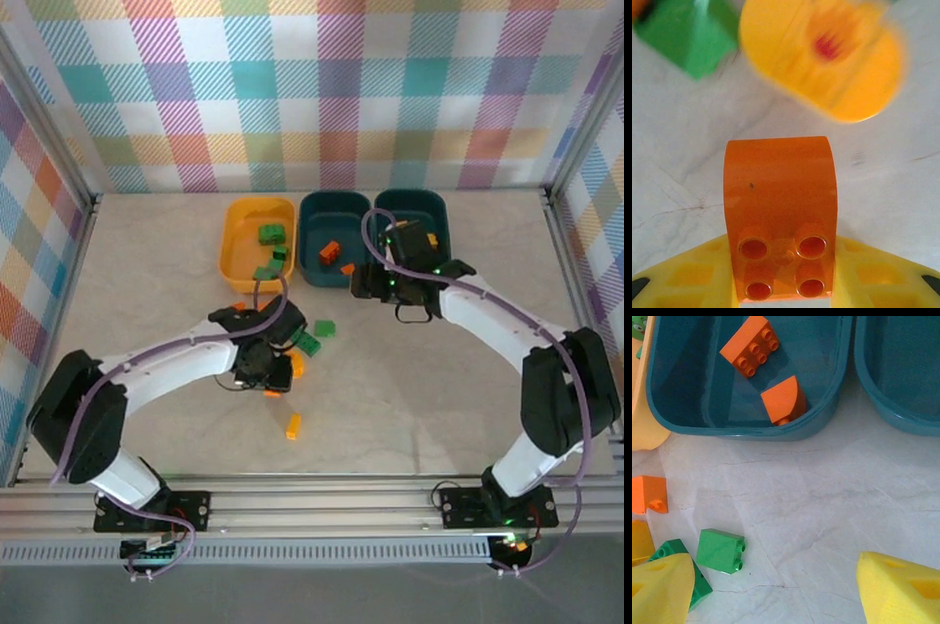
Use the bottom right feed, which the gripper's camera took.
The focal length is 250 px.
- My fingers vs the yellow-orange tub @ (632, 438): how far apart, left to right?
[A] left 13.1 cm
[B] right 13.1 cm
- [A]
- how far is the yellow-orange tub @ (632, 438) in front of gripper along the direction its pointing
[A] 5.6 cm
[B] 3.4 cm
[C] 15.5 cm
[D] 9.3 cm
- [C]
